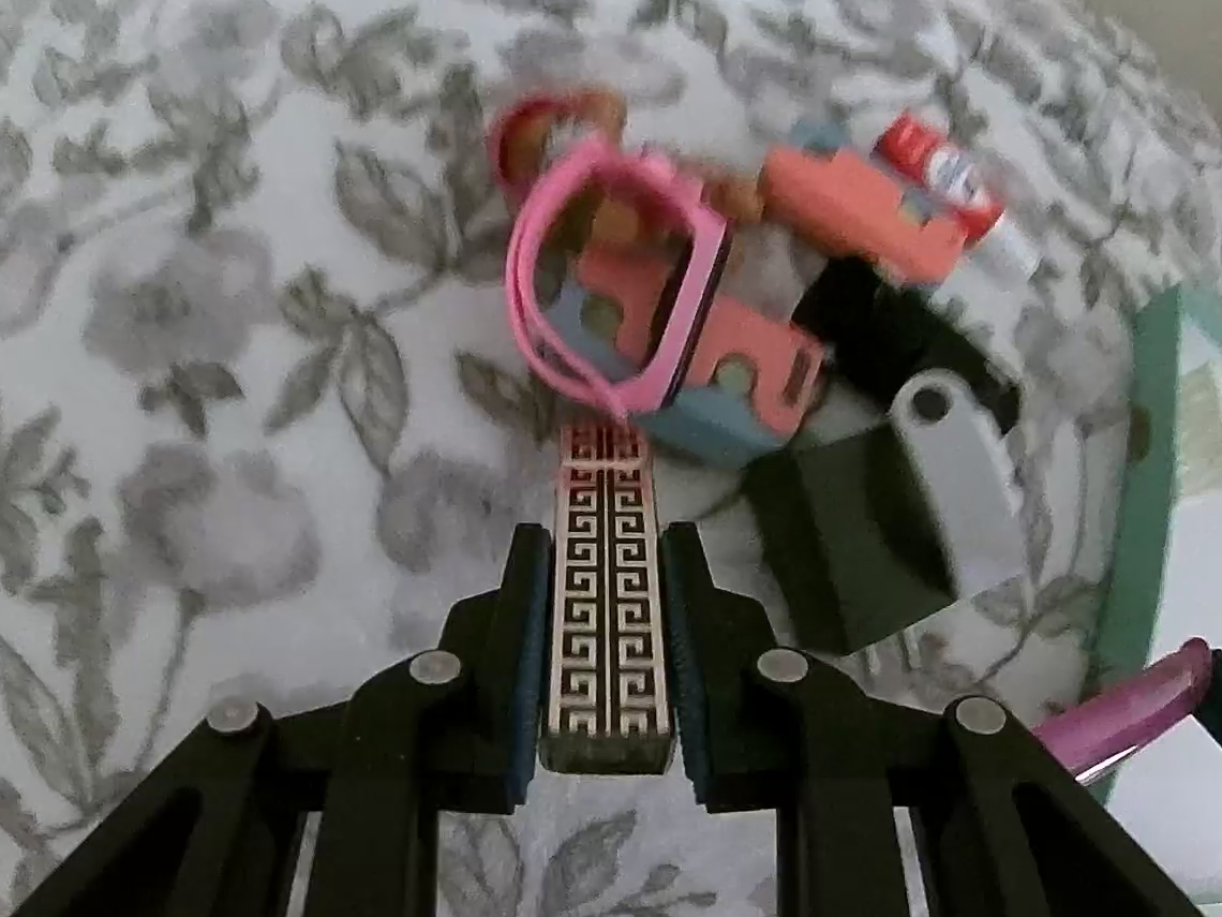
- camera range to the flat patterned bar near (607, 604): 10.9 cm
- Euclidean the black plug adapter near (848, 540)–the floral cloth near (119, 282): 23.1 cm
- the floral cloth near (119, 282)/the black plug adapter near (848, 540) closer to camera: The black plug adapter
